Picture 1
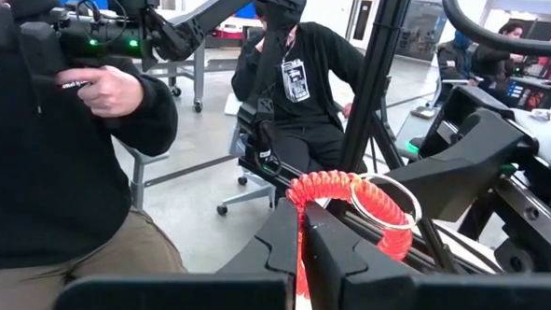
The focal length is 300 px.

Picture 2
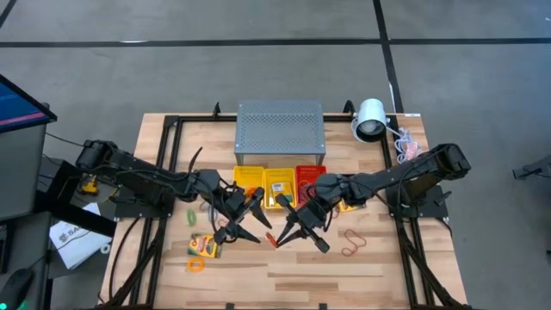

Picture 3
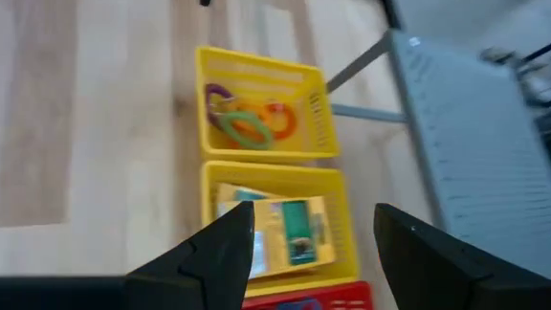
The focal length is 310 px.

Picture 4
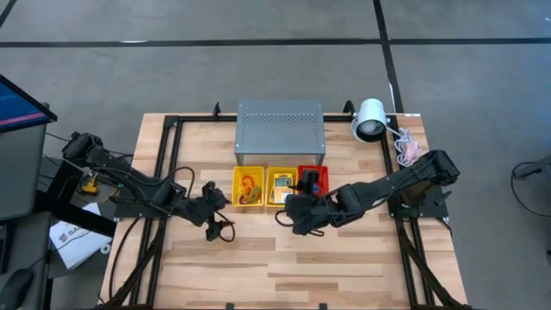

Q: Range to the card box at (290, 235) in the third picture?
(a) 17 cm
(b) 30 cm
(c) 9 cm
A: (b)
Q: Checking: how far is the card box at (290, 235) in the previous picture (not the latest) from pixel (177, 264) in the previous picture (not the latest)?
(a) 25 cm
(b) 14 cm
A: (a)
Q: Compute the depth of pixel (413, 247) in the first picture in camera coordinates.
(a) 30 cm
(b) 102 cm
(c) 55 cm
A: (c)
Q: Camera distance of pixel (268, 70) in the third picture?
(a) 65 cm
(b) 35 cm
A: (b)
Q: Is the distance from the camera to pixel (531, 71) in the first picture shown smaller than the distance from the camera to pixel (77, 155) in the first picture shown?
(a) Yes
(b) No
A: (b)
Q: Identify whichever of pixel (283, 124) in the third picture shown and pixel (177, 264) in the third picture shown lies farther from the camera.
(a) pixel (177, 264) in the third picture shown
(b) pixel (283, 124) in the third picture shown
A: (b)
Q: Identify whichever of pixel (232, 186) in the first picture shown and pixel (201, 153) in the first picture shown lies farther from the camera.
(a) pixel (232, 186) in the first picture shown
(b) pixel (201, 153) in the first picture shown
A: (b)
